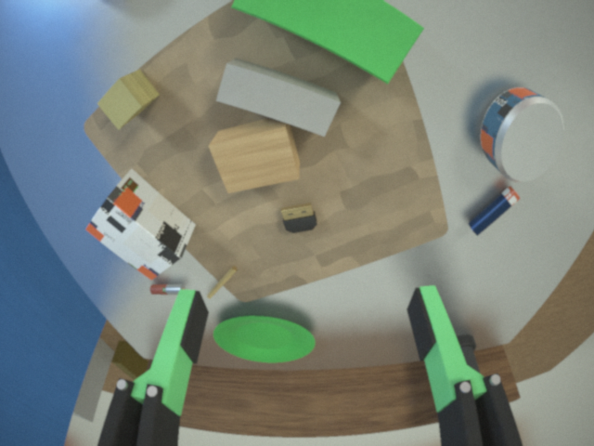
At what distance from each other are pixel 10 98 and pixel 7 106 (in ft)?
0.04

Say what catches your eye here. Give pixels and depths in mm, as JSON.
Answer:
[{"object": "plug", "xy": [299, 217], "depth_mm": 277}, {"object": "box", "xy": [141, 227], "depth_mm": 233}, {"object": "block", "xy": [255, 154], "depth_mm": 212}, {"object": "can", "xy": [522, 134], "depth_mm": 183}]

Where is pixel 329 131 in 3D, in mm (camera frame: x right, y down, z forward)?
(26, -75, 230)

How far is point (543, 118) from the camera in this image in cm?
17.1

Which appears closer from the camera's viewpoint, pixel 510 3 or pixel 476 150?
pixel 510 3

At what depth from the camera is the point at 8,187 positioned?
1.153 ft

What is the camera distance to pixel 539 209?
27.3cm

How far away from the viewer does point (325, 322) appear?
1.357 ft

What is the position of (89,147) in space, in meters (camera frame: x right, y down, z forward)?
(-0.209, -0.076, 0.235)

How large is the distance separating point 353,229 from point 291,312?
0.17m

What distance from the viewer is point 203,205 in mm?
280

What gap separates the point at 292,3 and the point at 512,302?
534 mm

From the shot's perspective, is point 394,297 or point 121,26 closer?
point 121,26

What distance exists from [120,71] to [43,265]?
502 mm

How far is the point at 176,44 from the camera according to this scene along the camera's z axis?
0.18 metres

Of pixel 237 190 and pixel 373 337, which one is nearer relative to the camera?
pixel 237 190

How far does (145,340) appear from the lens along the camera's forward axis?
1.602 feet

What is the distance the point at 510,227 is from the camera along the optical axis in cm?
29.1
